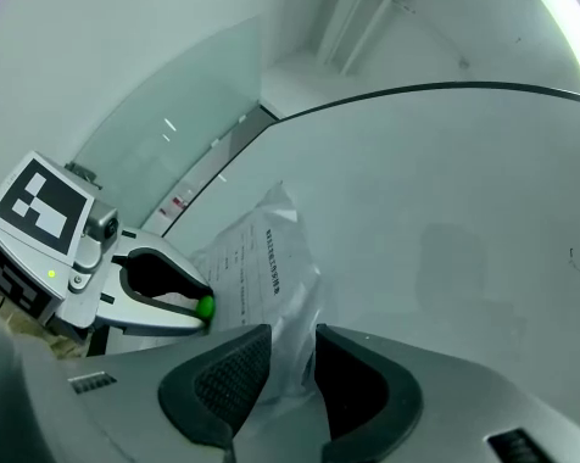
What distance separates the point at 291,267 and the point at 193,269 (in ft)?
0.373

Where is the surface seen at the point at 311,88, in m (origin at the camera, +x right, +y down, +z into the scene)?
(0.215, -1.519, 1.658)

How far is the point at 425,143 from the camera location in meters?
0.144

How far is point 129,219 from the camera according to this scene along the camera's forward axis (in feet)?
3.845

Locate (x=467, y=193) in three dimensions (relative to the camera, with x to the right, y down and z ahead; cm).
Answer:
(12.1, -2.7, 9.4)

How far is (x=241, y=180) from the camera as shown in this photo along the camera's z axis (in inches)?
14.77

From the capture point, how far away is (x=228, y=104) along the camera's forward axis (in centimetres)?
125.4

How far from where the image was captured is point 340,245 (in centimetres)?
13.3

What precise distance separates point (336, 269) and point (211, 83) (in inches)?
57.74

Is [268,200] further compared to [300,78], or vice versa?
[300,78]

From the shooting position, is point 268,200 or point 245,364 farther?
point 268,200

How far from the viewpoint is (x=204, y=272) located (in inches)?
8.90

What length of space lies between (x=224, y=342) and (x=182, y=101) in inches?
54.96

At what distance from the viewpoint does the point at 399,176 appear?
140 mm

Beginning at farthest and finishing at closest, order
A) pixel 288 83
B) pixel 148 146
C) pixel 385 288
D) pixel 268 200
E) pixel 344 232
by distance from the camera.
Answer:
pixel 288 83 → pixel 148 146 → pixel 268 200 → pixel 344 232 → pixel 385 288

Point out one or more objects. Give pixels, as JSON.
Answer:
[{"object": "paper", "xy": [285, 324]}]

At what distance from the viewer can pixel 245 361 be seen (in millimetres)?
76

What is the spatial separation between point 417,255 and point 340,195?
0.298ft
